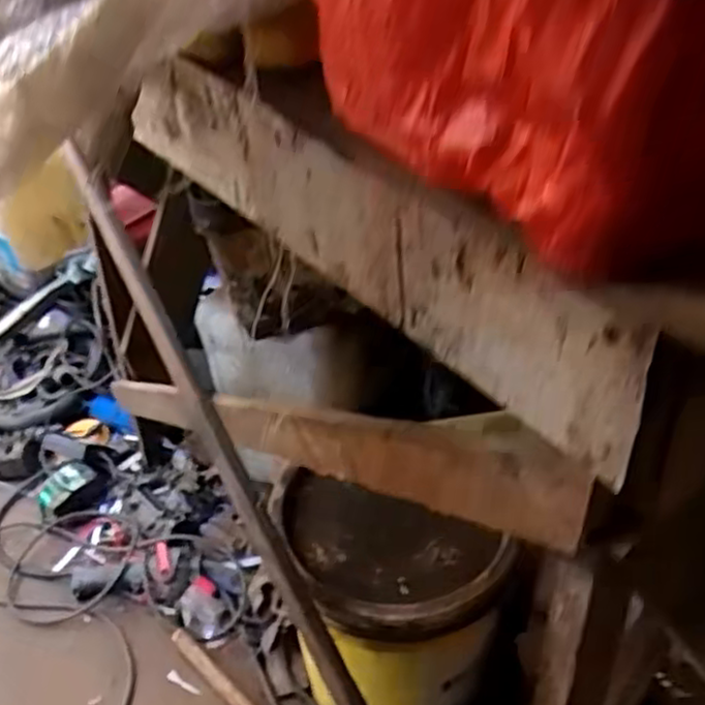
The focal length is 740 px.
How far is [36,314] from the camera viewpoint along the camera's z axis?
158.4cm

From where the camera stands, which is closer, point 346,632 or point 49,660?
point 346,632

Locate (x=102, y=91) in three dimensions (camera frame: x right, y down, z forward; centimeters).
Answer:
(-11.8, -12.3, 35.0)

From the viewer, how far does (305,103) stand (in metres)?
0.356

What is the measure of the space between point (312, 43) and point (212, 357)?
832 mm

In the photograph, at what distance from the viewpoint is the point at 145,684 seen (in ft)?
3.365

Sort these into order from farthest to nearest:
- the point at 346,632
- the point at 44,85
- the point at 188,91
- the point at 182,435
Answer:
the point at 182,435 → the point at 346,632 → the point at 188,91 → the point at 44,85

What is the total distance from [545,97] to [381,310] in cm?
21.5

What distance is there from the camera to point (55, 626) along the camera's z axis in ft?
3.633

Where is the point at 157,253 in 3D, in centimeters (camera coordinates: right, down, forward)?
(-34.0, -17.2, 129.1)

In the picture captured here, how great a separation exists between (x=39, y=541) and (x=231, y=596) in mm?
364

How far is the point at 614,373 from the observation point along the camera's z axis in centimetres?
28.2

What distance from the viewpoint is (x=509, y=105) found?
0.713ft

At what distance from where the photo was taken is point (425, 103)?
24.3 centimetres

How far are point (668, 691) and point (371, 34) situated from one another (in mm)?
891

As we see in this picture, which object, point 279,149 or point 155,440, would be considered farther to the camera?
point 155,440

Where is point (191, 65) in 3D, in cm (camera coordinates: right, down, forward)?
(-11.3, -20.2, 52.2)

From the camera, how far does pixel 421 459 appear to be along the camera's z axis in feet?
1.424

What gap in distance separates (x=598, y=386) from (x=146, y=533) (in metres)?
1.039

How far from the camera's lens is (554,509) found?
0.345m

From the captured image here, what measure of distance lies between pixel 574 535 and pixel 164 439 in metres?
1.076

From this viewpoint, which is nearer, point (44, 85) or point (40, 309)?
point (44, 85)

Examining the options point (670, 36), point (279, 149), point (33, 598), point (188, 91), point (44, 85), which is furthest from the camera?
point (33, 598)
